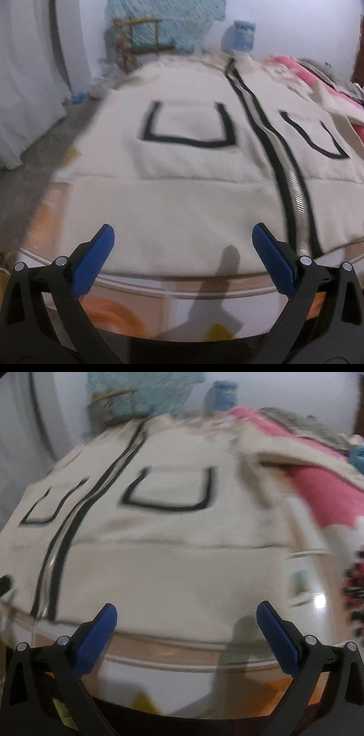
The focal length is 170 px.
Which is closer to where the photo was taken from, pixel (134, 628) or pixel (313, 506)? Pixel (134, 628).
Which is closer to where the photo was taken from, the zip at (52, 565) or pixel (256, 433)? The zip at (52, 565).
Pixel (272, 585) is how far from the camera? 124 millimeters.
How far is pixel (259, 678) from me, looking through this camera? 98 millimeters.
